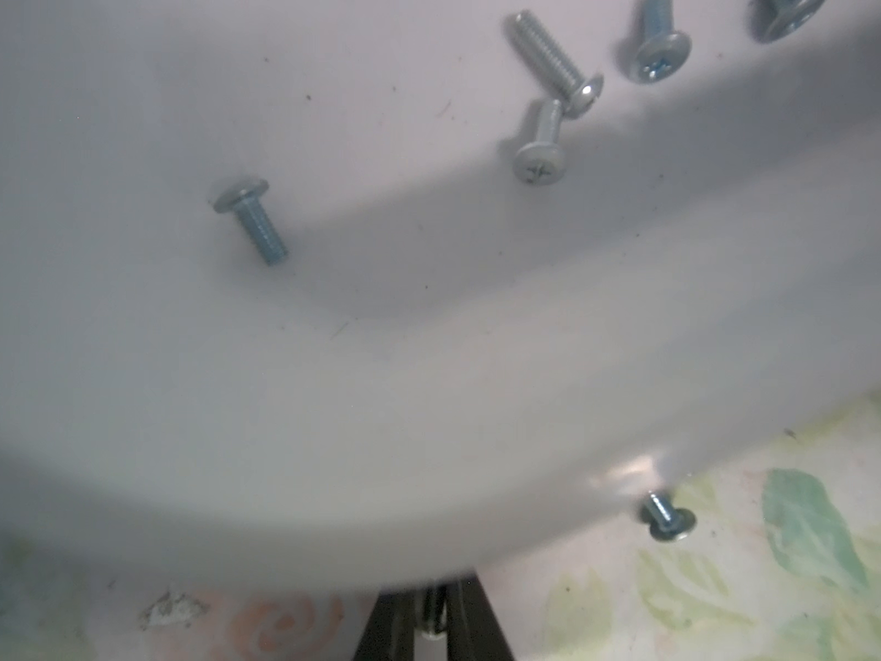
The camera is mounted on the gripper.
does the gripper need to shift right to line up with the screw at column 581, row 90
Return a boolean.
true
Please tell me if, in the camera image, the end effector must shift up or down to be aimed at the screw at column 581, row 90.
up
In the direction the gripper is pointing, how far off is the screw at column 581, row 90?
~4.3 centimetres
